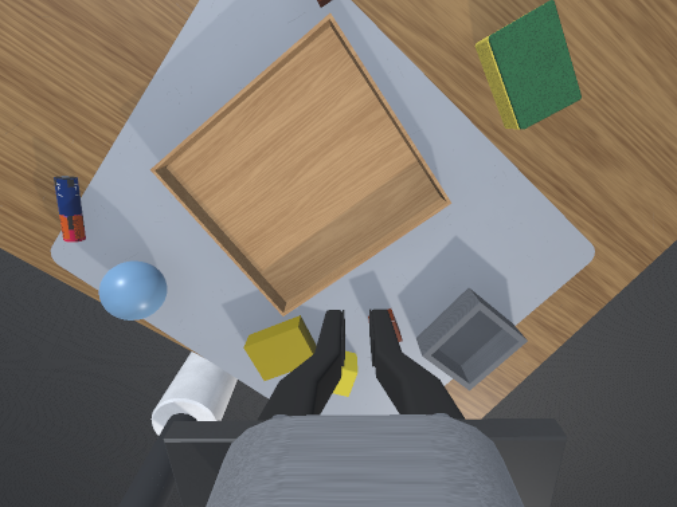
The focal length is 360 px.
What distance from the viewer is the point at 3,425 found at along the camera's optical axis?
1.37 metres

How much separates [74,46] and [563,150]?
0.51 metres

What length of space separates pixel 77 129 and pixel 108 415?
1.36 m

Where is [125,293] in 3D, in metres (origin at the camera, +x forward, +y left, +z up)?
(0.373, 0.221, -0.041)

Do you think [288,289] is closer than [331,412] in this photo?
Yes

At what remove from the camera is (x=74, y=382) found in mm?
1301

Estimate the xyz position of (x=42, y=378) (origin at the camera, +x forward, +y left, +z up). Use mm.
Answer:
(1296, 1069, -454)

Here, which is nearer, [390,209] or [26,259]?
[390,209]

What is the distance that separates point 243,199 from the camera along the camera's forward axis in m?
0.40

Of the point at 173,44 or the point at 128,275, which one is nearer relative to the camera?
the point at 173,44

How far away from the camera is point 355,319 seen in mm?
456

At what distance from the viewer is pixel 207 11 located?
0.34 m

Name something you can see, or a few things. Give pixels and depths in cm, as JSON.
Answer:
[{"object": "block", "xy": [280, 348], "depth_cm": 43.8}, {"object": "battery", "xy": [70, 208], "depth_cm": 38.8}, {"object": "tray", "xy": [304, 172], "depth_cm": 38.9}, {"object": "sponge", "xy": [529, 67], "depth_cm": 32.1}, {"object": "ball", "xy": [133, 290], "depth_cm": 37.6}]

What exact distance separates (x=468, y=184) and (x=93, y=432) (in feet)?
5.44

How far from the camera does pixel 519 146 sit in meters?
0.38

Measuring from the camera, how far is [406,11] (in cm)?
34.0

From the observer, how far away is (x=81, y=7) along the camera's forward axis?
1.116 ft

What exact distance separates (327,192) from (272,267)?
0.11 m
